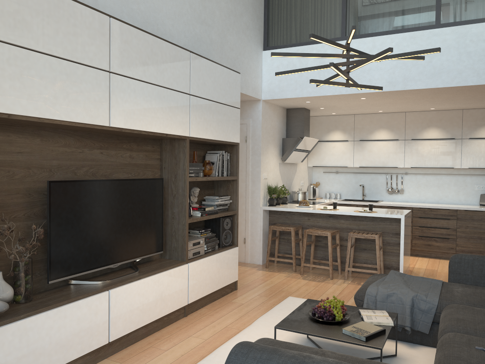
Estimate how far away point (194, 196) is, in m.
4.365
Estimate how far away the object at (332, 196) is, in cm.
800.2
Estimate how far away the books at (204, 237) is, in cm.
447.4
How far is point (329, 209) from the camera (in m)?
5.871
